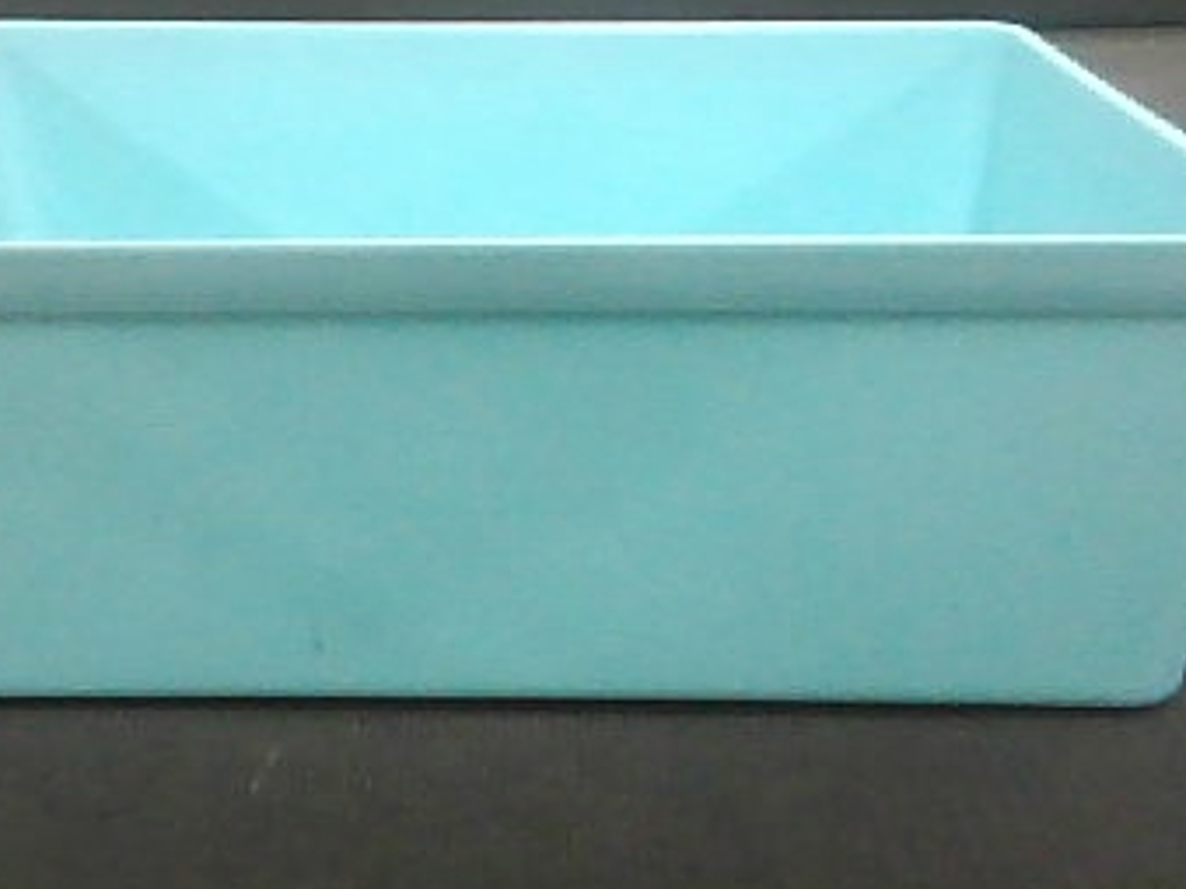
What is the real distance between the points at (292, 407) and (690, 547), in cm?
8.1
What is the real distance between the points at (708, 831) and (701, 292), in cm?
9.8
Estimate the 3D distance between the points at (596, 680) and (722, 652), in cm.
2.6
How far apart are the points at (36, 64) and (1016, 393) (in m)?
0.340
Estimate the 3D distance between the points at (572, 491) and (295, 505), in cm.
5.4
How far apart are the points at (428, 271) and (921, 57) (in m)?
0.271
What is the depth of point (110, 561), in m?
0.339
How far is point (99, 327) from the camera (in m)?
0.316
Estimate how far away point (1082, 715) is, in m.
0.346
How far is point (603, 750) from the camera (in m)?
0.344
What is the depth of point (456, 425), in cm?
32.6
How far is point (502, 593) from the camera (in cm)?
34.1
